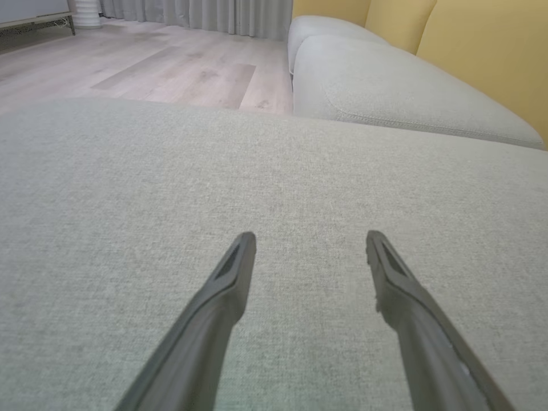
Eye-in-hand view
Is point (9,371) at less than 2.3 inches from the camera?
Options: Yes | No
No
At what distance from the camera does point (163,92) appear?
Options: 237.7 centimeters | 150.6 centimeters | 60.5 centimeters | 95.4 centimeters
150.6 centimeters
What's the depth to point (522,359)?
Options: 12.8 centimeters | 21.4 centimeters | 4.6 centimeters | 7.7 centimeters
12.8 centimeters
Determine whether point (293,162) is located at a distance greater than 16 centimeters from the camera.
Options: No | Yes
Yes
